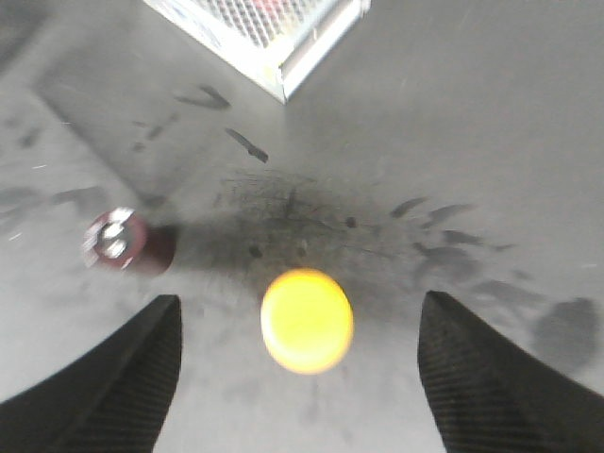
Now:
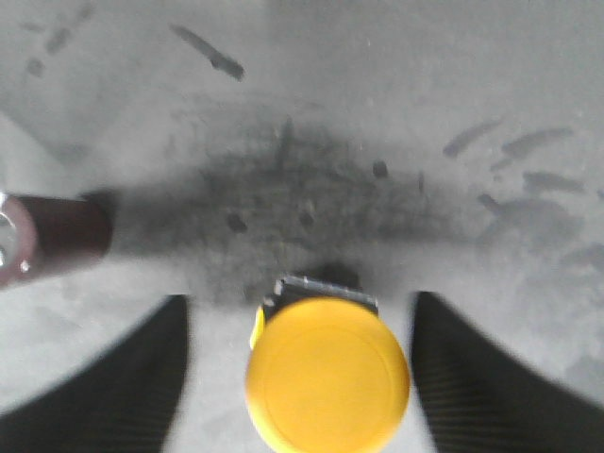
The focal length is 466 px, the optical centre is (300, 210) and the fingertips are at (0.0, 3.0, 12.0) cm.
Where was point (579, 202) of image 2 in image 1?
[480, 251]
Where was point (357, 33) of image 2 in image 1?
[339, 139]
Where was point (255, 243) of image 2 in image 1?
[267, 265]
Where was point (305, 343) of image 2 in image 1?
[295, 294]
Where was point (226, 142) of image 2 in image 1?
[253, 200]
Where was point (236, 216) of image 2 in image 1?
[255, 247]
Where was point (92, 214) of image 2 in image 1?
[166, 238]
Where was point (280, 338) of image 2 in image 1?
[281, 292]
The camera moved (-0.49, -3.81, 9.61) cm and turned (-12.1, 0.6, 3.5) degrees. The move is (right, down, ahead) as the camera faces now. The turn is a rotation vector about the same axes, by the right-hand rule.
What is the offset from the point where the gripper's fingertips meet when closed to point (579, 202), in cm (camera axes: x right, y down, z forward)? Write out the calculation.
Match in image 1: (480, 251)
Lens distortion: small
Corrected for the turn = (480, 251) rotated by (12.1, -0.6, -3.5) degrees = (475, 141)
Shift in x = 475 - 579 = -104 px
Pixels from centre = 475 - 300 = 175 px
Depth = (focal length * move right - pixels from centre * move ahead) / shift = (466 * (-0.49) - 175 * 9.61) / (-104) = (-228.34 - 1681.75) / (-104) = -1910.09 / (-104) = 18.4 cm
Right of the camera = (x - centre x) * depth / focal length = (579 - 300) * 18.4 / 466 = 11.0 cm
Down from the camera = (y - centre y) * depth / focal length = (202 - 210) * 18.4 / 466 = -0.3 cm
Offset = (right, down, depth) - fingertips = (11.0, -0.3, 18.4) - (0.0, 3.0, 12.0) = (11.0, -3.3, 6.4) cm
Would closing now pinch that exact spot? no
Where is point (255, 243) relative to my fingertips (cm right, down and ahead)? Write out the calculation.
Match in image 1: (267, 265)
Lens distortion: small
Corrected for the turn = (267, 265) rotated by (12.1, -0.6, -3.5) degrees = (263, 168)
Shift in y = 168 - 243 = -75 px
Pixels from centre = 168 - 210 = -42 px
Depth = (focal length * move down - pixels from centre * move ahead) / shift = (466 * (-3.81) - (-42) * 9.61) / (-75) = (-1775.46 - (-403.62)) / (-75) = -1371.84 / (-75) = 18.3 cm
Right of the camera = (x - centre x) * depth / focal length = (255 - 300) * 18.3 / 466 = -1.8 cm
Down from the camera = (y - centre y) * depth / focal length = (243 - 210) * 18.3 / 466 = 1.3 cm
Offset = (right, down, depth) - fingertips = (-1.8, 1.3, 18.3) - (0.0, 3.0, 12.0) = (-1.8, -1.7, 6.3) cm
Would closing now pinch that exact spot? no
